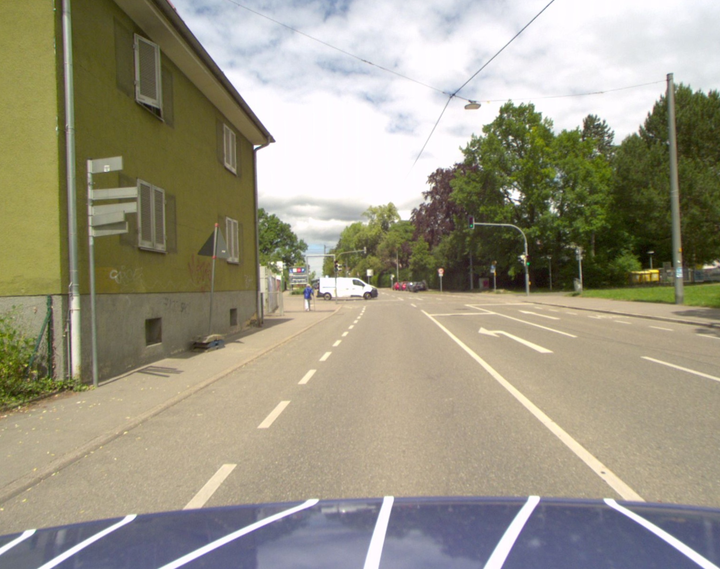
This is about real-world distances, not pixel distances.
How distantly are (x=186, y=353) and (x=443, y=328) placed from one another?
26.2 ft

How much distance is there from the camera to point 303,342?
12544mm

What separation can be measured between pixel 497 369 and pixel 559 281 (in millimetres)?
37010

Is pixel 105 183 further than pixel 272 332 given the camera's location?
No

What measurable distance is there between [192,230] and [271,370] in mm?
4236

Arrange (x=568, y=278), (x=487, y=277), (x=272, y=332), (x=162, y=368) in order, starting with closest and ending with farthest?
(x=162, y=368) → (x=272, y=332) → (x=568, y=278) → (x=487, y=277)

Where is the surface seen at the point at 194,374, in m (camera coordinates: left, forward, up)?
(3.11, 8.47, -1.71)

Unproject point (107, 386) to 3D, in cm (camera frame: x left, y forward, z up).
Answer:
(411, 742, -168)

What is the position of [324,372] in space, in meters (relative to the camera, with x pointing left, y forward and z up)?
(0.63, 8.13, -1.65)

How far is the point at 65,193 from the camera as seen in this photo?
6.49 metres

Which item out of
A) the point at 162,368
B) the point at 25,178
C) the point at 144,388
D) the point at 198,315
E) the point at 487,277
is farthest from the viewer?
the point at 487,277

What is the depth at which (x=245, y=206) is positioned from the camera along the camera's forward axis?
14495mm

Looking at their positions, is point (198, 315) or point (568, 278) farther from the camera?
point (568, 278)

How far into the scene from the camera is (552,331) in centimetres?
1242

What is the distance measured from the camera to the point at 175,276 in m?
9.71

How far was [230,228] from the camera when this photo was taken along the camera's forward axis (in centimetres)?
1305

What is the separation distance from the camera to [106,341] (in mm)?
7441

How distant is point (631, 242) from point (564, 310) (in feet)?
128

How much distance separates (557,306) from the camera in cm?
2257

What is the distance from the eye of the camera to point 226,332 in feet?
41.0

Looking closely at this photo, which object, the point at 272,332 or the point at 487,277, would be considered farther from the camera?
the point at 487,277

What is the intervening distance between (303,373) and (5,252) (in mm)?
4770

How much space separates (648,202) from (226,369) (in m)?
34.1
